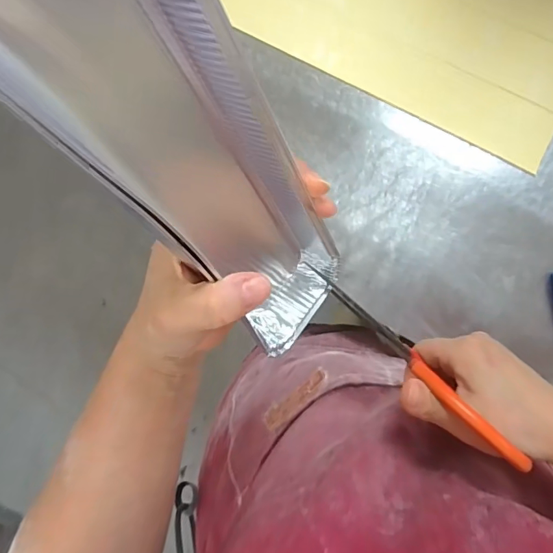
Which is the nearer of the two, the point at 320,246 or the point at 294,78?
the point at 320,246

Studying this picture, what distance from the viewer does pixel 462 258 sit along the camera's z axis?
522 millimetres

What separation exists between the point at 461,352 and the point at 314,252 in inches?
4.79

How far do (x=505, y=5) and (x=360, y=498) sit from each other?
57.0 cm

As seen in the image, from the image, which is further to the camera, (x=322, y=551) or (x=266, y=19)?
(x=266, y=19)

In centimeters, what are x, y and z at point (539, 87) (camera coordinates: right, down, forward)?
(32.5, -23.1, 49.3)

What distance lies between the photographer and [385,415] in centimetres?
34.2

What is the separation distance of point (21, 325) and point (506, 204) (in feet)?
5.696

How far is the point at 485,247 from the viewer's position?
51.5cm

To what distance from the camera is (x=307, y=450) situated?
1.190ft

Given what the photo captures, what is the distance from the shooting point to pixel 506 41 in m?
0.506

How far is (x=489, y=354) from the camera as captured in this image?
0.304 metres

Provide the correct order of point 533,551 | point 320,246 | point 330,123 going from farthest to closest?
point 330,123 → point 320,246 → point 533,551

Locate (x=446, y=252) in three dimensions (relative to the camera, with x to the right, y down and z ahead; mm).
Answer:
(206, -30, 527)

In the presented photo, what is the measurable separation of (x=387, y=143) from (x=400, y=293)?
0.184m

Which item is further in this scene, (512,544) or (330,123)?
(330,123)

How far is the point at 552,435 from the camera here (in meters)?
0.273

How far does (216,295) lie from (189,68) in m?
0.098

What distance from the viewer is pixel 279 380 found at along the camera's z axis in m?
0.493

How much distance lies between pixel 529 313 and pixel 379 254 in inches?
7.42

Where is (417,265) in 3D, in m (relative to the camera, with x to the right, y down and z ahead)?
(0.172, -0.015, 0.536)

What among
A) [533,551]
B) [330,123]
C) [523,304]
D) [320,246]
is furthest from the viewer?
[330,123]

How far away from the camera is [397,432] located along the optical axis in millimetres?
335
